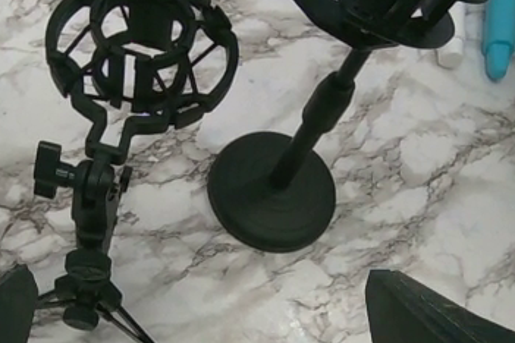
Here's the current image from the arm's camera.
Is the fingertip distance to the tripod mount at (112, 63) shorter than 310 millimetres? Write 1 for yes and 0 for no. 1
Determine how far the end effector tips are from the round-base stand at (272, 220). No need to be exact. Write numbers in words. Three hundred eighteen millimetres
